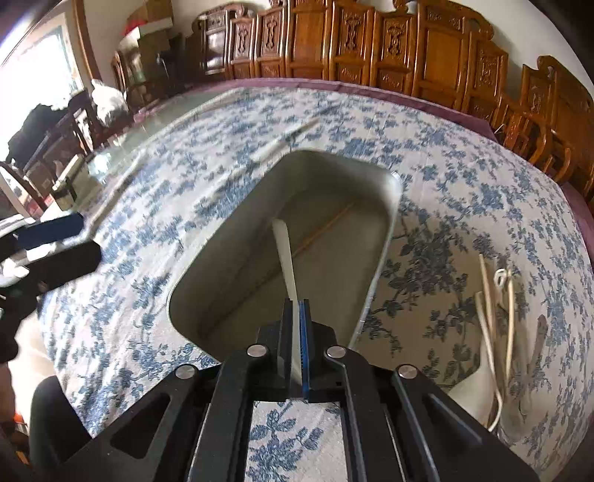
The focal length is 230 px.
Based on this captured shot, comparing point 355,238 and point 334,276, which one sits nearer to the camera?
point 334,276

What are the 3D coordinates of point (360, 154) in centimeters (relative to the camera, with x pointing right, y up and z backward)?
(9.5, 14.2, -30.7)

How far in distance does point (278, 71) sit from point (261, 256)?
52.72 inches

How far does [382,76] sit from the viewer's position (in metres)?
0.831

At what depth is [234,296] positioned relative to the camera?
19.3cm

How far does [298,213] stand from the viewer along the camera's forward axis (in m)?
0.241

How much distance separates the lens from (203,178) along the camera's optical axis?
301 mm

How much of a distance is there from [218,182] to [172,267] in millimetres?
134

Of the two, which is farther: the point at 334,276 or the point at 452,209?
the point at 452,209

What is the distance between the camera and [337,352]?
3.10 inches

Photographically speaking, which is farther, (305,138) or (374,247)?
(305,138)

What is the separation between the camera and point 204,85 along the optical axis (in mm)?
1215

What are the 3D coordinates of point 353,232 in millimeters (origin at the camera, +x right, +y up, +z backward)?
(58, 18, -223)

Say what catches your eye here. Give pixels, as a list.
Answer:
- grey tray (384,237)

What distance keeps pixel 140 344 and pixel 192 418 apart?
168 mm

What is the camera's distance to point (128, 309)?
0.621ft

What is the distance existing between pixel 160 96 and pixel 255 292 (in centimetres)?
175.8

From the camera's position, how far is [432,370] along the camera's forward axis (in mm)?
141
